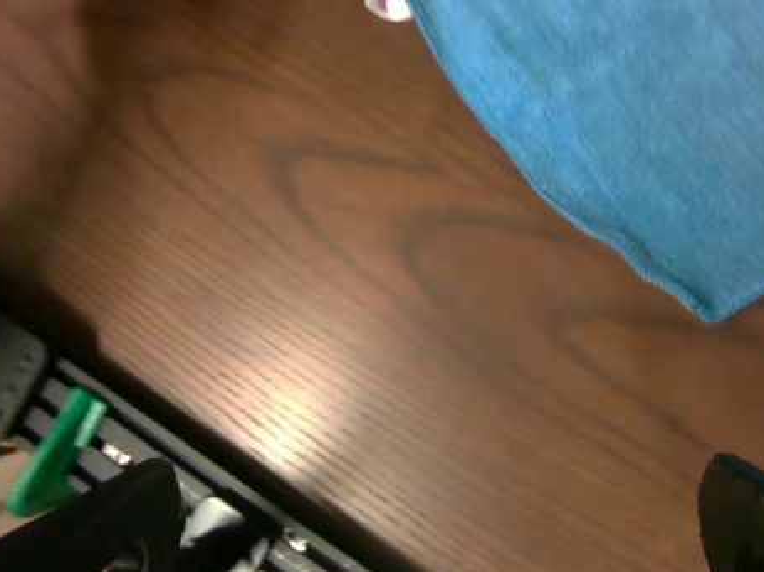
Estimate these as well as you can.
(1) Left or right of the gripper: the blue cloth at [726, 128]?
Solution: It's right for the blue cloth at [726, 128].
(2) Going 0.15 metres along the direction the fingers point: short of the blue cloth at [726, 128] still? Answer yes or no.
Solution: Yes
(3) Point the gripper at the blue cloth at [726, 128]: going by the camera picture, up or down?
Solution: Direction: up.
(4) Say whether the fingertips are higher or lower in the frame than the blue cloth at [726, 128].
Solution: The fingertips are lower in the frame.
